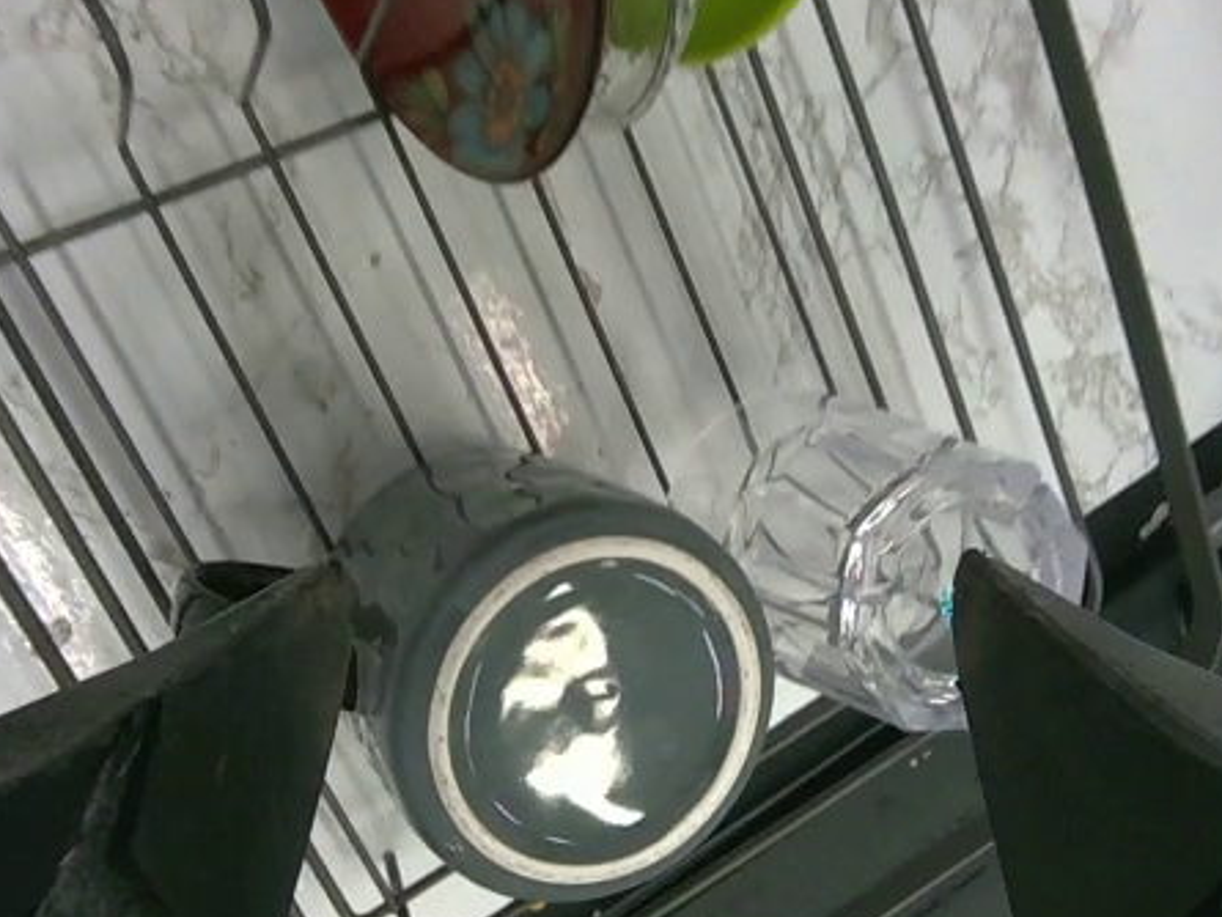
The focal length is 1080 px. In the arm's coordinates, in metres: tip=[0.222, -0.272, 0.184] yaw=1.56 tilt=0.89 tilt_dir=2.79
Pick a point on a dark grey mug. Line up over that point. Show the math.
Dark grey mug: pixel (561, 706)
Going straight down, the gripper lands at: (529, 533)
Error right in the image ≈ 0.006 m
Error up in the image ≈ -0.035 m
Image right, in the arm's axes = (cos(yaw), sin(yaw)) = (cos(1.56), sin(1.56)) = (0.011, 1.000)
Image up, in the arm's axes = (-sin(yaw), cos(yaw)) = (-1.000, 0.011)
Move = error right × image right + error up × image up = 0.006 × (0.011, 1.000) + (-0.035) × (-1.000, 0.011) = (0.035, 0.006) m
Target = tip + move = (0.222, -0.272) + (0.035, 0.006) = (0.257, -0.266) m
Length of the move = √(0.035² + 0.006²) = 0.036 m
Already lined up (within 0.02 m)? 0.036 ≥ 0.02, so no
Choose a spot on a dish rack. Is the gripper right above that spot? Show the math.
Dish rack: pixel (1105, 201)
Going straight down, the gripper lands at: (529, 533)
Error right in the image ≈ 0.137 m
Error up in the image ≈ 0.069 m
Image right, in the arm's axes = (cos(yaw), sin(yaw)) = (cos(1.56), sin(1.56)) = (0.011, 1.000)
Image up, in the arm's axes = (-sin(yaw), cos(yaw)) = (-1.000, 0.011)
Move = error right × image right + error up × image up = 0.137 × (0.011, 1.000) + 0.069 × (-1.000, 0.011) = (-0.067, 0.138) m
Target = tip + move = (0.222, -0.272) + (-0.067, 0.138) = (0.155, -0.134) m
Length of the move = √((-0.067)² + 0.138²) = 0.153 m
Lined up (within 0.02 m)? 0.153 ≥ 0.02, so no
